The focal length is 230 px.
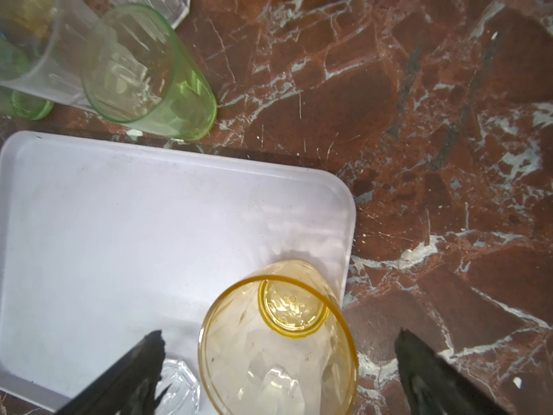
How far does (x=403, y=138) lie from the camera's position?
0.195 metres

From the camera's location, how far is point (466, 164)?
18.6 centimetres

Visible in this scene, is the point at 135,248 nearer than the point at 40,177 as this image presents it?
Yes

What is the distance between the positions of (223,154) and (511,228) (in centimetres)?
24.7

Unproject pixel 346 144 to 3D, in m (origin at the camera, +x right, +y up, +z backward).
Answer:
(0.061, 0.051, -0.203)

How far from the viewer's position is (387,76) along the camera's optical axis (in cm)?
19.7

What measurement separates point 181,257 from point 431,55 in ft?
0.909

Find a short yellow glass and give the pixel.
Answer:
[270, 359]

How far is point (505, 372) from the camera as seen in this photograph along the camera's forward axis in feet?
0.592

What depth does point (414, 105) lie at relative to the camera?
0.633 ft

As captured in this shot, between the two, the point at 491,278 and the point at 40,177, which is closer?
the point at 491,278

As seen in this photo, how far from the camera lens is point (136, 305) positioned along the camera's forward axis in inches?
9.47

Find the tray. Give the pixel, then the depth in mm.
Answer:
[115,222], 245 mm

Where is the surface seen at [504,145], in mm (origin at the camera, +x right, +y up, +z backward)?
(177, 45, -181)

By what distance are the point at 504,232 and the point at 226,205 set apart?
23.0 centimetres

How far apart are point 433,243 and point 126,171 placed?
0.967 feet

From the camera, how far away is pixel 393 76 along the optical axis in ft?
0.643

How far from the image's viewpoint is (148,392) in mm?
84
